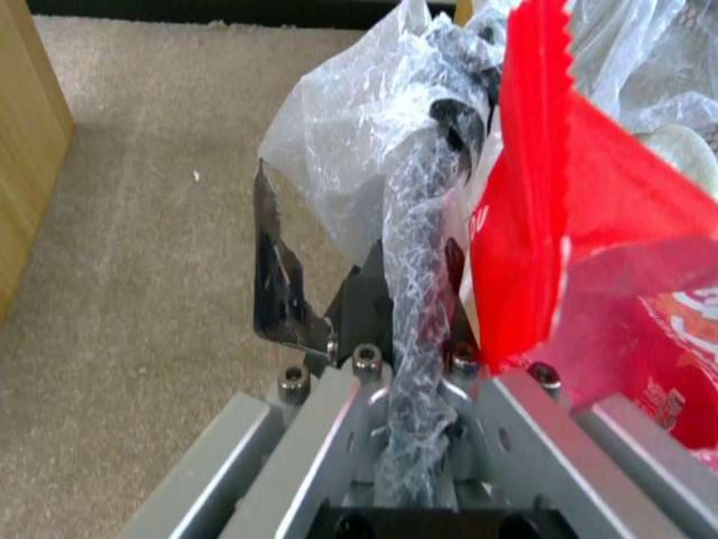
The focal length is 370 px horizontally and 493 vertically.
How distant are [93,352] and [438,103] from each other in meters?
0.411

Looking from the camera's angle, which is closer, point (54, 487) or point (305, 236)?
point (54, 487)

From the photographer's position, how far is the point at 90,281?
1.370 ft

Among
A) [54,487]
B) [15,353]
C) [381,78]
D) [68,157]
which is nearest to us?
[381,78]

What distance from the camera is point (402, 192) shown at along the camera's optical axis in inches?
4.60

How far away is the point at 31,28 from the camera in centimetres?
45.5

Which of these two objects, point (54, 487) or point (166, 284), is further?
point (166, 284)

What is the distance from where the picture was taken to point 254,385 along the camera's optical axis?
1.246ft

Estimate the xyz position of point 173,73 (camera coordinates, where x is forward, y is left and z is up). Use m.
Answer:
(0.641, 0.329, 0.262)

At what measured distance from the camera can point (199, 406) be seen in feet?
1.188

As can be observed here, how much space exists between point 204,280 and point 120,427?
14.6cm

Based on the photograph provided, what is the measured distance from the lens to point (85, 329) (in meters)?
0.388

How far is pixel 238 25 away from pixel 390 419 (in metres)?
0.813

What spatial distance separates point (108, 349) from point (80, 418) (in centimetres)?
5.7

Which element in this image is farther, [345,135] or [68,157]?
[68,157]

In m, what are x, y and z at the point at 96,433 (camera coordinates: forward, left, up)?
(0.337, 0.247, -0.113)

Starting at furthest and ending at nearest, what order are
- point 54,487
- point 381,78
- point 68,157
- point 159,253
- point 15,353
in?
point 68,157, point 159,253, point 15,353, point 54,487, point 381,78

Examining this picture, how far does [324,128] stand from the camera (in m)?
0.136

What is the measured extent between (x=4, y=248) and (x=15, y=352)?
0.088 meters

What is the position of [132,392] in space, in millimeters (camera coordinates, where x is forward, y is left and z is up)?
(361, 227, -91)

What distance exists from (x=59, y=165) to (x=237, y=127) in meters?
0.244

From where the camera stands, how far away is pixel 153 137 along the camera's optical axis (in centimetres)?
55.4

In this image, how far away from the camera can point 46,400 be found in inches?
13.64
